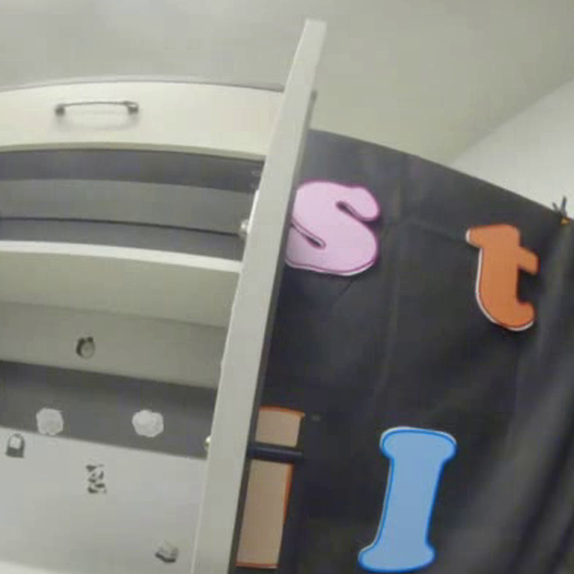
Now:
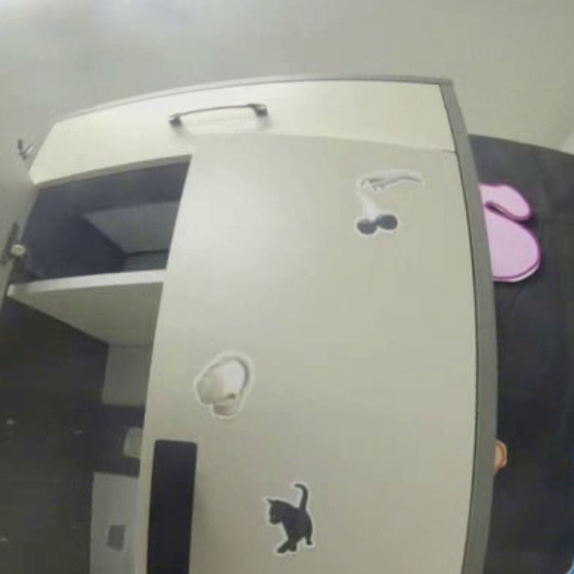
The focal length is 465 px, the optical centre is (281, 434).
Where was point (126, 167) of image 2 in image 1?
[16, 147]
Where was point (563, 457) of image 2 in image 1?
[368, 437]
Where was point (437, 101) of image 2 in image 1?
[292, 109]
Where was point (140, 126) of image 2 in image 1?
[34, 110]
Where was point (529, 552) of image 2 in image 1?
[330, 522]
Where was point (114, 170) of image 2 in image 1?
[5, 148]
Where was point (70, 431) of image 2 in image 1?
out of view
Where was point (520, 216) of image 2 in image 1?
[367, 217]
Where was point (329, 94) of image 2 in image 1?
[196, 95]
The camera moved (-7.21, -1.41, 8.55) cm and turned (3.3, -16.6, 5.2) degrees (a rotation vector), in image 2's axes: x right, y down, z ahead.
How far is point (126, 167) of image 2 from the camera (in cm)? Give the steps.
Match in image 1: (16, 147)
Lens distortion: too large to triangulate
Estimated depth ≈ 43.3 cm
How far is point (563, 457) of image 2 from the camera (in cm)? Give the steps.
Match in image 1: (368, 437)
Lens distortion: too large to triangulate
Estimated depth ≈ 67.2 cm
